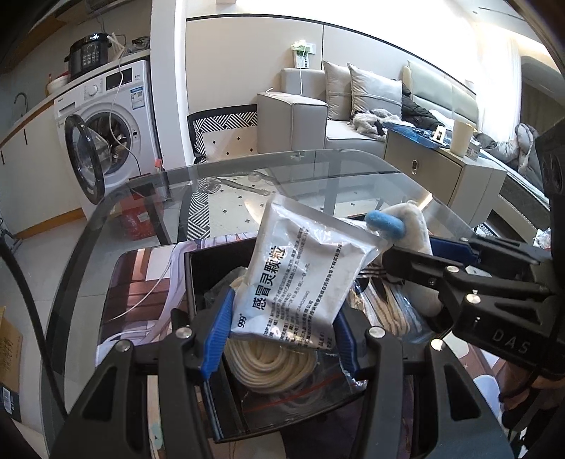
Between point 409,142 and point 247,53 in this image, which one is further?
point 247,53

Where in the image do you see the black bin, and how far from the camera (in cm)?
(191, 282), 12.1 cm

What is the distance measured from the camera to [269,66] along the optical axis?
4.077 feet

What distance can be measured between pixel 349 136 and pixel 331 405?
118.5 cm

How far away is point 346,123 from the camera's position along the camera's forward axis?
1.282 m

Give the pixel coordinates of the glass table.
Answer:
(116, 212)

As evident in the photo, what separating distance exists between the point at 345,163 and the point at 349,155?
0.106 feet

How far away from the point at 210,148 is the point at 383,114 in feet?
4.202

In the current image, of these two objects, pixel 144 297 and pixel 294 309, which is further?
pixel 144 297

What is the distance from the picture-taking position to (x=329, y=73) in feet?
3.892

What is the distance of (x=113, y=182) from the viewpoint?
89.4cm

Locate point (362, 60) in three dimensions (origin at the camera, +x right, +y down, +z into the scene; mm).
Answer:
(693, -1483, 1309)

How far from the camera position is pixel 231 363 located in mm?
115

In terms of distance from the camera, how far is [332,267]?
0.104 metres

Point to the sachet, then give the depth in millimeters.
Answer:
(299, 279), 106 millimeters

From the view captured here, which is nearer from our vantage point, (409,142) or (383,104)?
(409,142)

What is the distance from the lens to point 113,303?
6.91 inches

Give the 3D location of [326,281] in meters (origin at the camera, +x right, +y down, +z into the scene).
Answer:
(0.022, 0.023, 0.102)

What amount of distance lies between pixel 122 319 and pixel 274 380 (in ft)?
0.551

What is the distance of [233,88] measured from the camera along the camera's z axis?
1291mm
